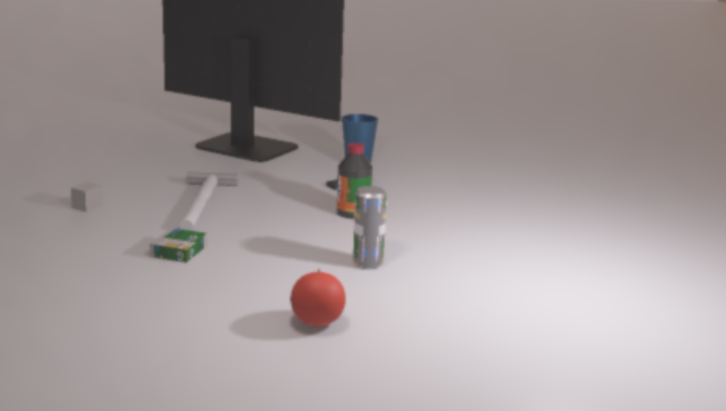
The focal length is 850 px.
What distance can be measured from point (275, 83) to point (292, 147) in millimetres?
175

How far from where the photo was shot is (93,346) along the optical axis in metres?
1.177

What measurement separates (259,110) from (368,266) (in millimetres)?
1163

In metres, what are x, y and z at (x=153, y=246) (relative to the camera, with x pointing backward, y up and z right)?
(-1.460, -0.070, -0.361)

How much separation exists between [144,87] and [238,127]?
79.6 cm

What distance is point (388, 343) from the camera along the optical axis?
48.22 inches

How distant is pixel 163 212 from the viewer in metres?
1.676

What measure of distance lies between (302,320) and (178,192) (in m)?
0.650

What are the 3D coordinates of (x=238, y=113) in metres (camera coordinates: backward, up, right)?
(-2.067, 0.226, -0.304)

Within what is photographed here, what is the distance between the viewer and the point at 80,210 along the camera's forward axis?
1664 mm

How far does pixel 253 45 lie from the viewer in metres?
2.013

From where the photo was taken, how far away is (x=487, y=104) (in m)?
2.691

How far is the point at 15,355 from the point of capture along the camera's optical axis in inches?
45.07

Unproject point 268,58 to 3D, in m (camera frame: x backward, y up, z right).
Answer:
(-2.011, 0.351, -0.226)

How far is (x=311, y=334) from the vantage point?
123.8 cm

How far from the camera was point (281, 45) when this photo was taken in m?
1.981
